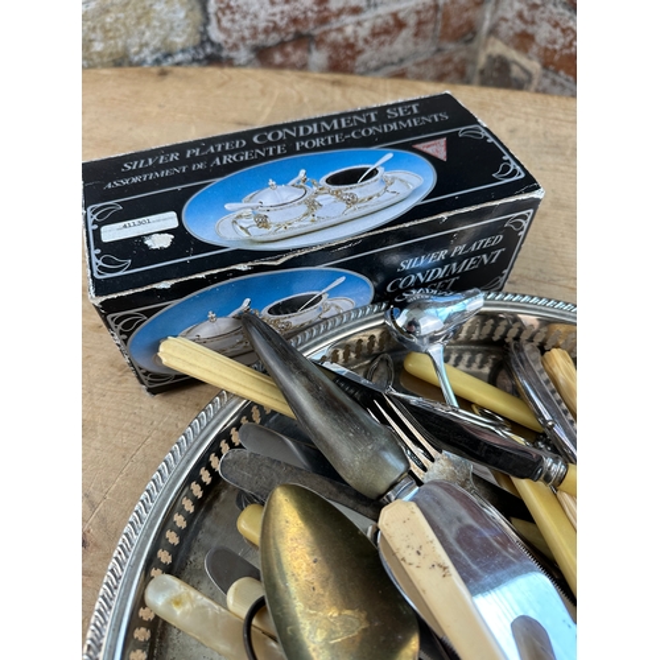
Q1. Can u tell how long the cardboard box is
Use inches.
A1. 7.5

